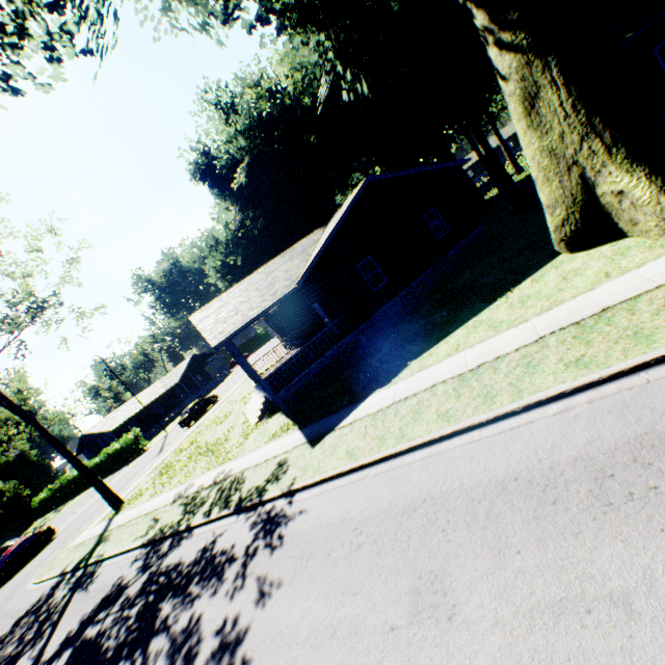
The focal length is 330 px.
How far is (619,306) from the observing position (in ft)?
22.1

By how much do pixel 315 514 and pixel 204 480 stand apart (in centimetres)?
914

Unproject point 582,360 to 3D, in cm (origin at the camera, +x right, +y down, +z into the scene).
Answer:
(457, 50, 609)

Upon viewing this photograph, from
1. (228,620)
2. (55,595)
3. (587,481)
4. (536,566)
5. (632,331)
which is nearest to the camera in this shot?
(536,566)

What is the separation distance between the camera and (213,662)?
18.6 feet

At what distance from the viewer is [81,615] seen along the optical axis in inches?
424

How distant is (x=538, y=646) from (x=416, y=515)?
2423 mm

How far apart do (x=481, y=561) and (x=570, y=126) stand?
10514 mm

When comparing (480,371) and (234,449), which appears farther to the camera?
(234,449)

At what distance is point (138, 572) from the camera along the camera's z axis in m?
10.9

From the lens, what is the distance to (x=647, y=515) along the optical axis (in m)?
3.59

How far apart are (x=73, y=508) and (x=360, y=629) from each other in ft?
152

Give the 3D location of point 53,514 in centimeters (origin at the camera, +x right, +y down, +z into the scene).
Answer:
(-3778, 2470, 4503)

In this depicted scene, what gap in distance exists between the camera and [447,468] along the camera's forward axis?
6090 millimetres

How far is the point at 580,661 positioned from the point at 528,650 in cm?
45

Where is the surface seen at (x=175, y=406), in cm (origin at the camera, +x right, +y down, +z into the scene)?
(-2676, 1263, 5653)

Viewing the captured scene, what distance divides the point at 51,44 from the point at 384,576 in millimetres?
19012

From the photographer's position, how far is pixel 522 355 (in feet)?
24.3

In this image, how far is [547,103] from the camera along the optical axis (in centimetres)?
905

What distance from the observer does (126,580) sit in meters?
10.9

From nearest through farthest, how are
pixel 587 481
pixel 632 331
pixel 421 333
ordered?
pixel 587 481, pixel 632 331, pixel 421 333

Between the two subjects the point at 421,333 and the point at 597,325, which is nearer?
the point at 597,325
